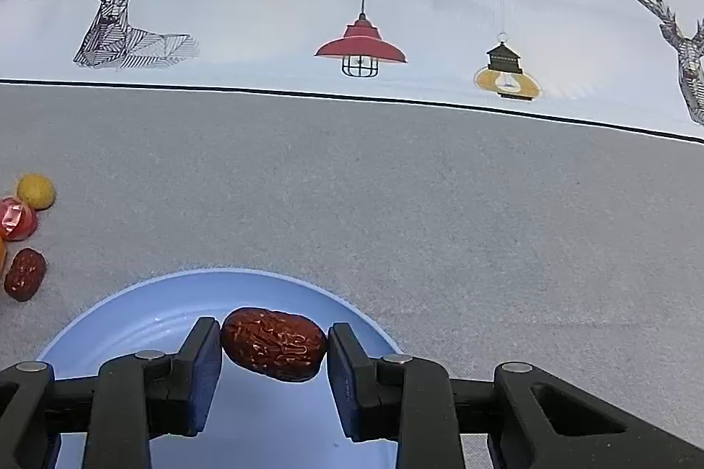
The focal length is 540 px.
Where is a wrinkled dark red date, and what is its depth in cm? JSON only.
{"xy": [286, 347], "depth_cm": 13.6}
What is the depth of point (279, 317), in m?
0.144
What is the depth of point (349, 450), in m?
0.236
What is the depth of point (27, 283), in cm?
30.0
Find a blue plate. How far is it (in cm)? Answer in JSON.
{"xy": [270, 431], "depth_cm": 24.5}
